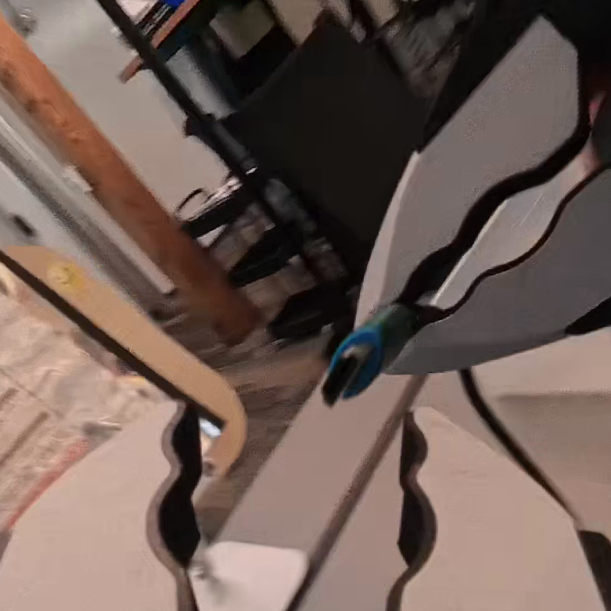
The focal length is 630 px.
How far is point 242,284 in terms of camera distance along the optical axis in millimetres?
2787

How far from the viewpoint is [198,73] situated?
3018 millimetres

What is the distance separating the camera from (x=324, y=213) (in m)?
1.07

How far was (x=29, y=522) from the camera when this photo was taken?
0.289 feet

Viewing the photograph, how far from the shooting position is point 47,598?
0.07 metres

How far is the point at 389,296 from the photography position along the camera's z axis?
0.614 ft

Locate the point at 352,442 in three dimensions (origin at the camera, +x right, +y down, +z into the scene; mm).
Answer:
(46, 144, 623)

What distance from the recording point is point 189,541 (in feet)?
0.33

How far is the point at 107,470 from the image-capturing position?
0.10 m

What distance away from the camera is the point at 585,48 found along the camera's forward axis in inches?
6.59
